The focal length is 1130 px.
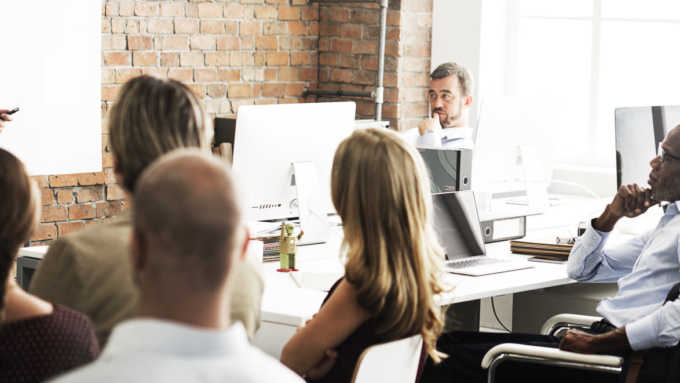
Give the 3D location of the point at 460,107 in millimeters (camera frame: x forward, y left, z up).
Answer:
(5326, -566, 395)

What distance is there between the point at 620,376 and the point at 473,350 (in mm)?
444

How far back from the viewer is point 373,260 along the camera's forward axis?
224 centimetres

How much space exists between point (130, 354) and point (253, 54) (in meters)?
5.00

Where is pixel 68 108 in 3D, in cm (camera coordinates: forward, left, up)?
(513, 124, 38)

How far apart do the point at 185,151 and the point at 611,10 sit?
5523 mm

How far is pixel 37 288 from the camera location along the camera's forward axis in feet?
6.20

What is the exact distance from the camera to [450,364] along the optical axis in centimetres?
309

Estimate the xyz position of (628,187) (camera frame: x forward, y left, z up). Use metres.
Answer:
(3.27, -0.83, 0.01)

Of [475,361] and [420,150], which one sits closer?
[475,361]

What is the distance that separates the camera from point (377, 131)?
2.34 m

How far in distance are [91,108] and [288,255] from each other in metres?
2.18

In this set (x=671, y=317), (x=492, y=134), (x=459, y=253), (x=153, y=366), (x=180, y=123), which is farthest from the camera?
(x=492, y=134)

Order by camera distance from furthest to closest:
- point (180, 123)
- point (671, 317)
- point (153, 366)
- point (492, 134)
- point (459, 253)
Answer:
point (492, 134) → point (459, 253) → point (671, 317) → point (180, 123) → point (153, 366)

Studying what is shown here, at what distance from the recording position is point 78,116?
5.18 metres

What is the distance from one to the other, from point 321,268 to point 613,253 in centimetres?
86

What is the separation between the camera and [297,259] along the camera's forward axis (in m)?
3.61

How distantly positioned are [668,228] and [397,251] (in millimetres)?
943

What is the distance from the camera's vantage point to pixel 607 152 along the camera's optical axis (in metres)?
6.48

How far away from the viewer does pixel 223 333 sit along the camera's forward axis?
3.89 feet

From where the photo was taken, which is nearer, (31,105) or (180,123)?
(180,123)

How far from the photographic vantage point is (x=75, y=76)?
514 centimetres

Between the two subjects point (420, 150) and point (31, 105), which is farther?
point (31, 105)
